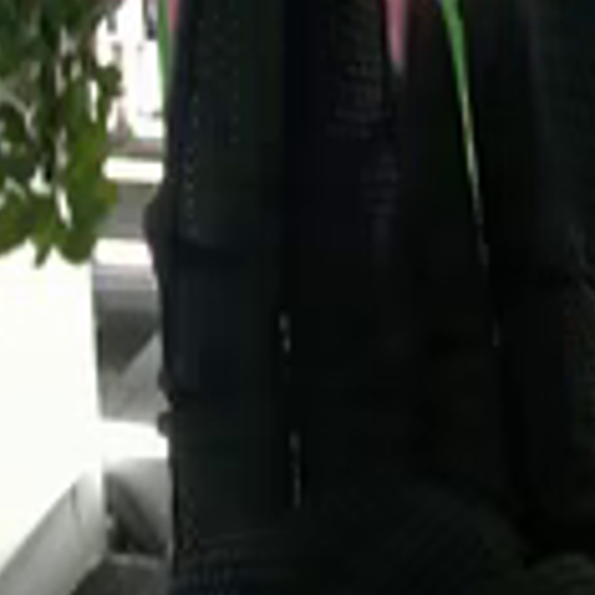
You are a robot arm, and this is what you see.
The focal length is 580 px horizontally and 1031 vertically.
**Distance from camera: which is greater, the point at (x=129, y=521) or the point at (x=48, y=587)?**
point at (x=129, y=521)

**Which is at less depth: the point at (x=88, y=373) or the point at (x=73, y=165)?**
point at (x=73, y=165)

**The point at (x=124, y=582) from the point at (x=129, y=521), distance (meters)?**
0.4

